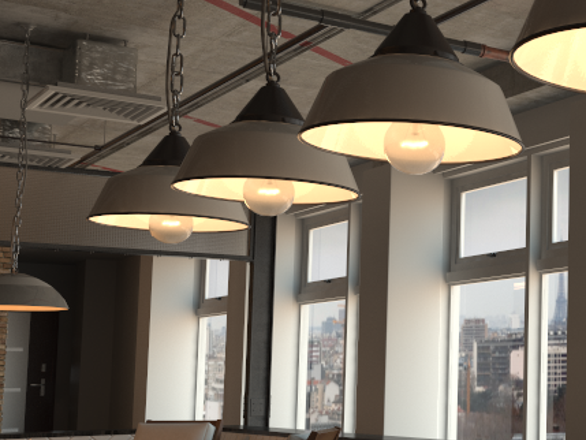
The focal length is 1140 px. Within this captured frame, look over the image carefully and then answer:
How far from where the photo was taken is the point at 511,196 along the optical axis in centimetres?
794

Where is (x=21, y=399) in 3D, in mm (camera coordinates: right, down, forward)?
(-3084, 2256, 16790)

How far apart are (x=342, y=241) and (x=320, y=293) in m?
0.52

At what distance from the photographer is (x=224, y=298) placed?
43.1 feet

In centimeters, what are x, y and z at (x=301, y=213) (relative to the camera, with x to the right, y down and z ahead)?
(7, -6, 1110)

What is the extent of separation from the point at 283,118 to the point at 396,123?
0.62m

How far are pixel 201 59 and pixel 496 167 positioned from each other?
189 cm

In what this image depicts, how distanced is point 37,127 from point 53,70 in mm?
1482

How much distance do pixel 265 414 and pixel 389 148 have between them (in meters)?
8.29

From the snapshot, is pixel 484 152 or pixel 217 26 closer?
pixel 484 152

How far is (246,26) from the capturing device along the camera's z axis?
7018mm

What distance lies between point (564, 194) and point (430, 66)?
5.59 meters

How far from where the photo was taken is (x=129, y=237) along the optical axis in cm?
993

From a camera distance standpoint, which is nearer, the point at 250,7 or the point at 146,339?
the point at 250,7

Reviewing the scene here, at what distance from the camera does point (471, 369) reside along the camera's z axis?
26.9 feet

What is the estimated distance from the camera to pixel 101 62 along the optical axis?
747 cm

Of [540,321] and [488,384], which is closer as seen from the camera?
[540,321]

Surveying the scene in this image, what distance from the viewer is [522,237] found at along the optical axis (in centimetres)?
776

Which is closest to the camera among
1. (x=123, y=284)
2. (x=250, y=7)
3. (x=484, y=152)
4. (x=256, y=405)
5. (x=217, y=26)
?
(x=484, y=152)

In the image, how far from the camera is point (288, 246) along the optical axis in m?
11.2

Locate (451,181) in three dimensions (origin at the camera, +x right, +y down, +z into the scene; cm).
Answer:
(107, -30, 868)

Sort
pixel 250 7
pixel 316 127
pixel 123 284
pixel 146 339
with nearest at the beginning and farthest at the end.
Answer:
pixel 316 127 < pixel 250 7 < pixel 146 339 < pixel 123 284

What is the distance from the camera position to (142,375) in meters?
13.7
